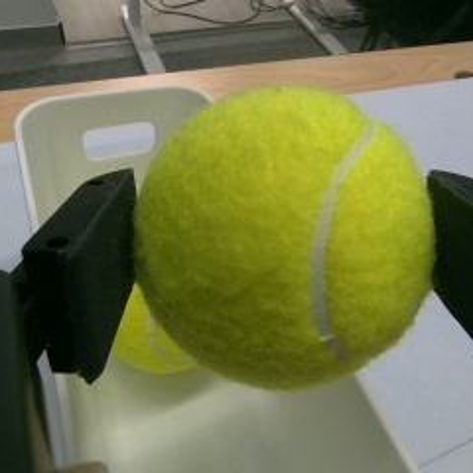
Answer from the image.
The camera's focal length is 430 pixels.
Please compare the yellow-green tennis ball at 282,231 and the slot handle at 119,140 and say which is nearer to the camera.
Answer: the yellow-green tennis ball
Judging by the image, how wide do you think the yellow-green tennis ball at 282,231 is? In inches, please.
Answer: 2.7 inches
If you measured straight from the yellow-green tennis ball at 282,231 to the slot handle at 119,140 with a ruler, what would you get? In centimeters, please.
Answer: 29.1 centimeters
